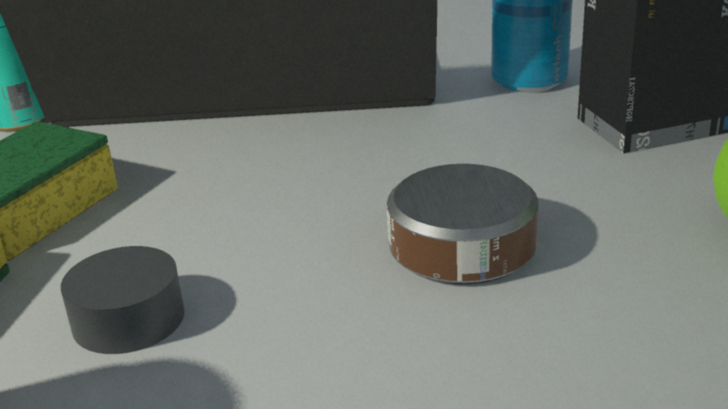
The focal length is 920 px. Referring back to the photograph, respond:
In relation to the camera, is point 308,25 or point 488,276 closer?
point 488,276

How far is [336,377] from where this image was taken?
1.440 feet

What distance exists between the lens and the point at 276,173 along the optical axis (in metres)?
0.630

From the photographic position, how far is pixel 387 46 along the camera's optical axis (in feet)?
2.201

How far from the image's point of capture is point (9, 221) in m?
0.540

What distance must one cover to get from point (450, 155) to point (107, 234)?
0.774 feet

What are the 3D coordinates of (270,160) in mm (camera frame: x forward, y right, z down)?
(648, -66, -31)

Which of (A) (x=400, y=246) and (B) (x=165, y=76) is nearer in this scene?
(A) (x=400, y=246)

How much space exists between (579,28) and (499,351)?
0.488 meters

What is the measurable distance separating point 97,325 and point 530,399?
0.214 m

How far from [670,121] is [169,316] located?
0.363 metres

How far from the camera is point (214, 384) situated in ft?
1.442

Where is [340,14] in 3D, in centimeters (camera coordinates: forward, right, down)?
(64.7, -1.7, -13.4)

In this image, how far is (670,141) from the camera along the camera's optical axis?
2.080 ft

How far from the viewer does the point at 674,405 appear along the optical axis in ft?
1.345

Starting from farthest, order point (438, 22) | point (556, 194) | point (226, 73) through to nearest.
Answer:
point (438, 22)
point (226, 73)
point (556, 194)

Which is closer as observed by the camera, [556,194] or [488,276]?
[488,276]

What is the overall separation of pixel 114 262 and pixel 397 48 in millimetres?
282

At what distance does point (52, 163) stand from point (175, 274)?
147 millimetres

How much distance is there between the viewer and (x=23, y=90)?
704mm

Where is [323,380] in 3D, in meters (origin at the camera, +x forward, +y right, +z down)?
(0.438, -0.019, 0.084)

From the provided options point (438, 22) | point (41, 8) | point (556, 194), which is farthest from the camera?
point (438, 22)

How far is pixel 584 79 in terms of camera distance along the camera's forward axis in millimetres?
658
